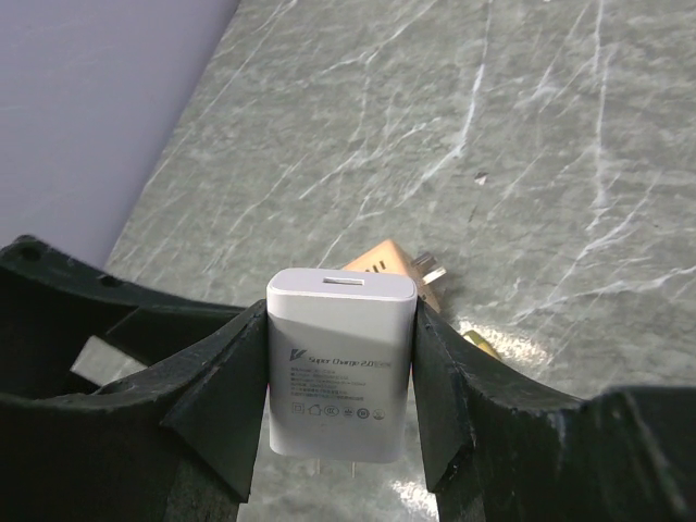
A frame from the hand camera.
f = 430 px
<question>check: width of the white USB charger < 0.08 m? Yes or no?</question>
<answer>yes</answer>
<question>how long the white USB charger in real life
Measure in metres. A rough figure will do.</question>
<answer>0.06</answer>
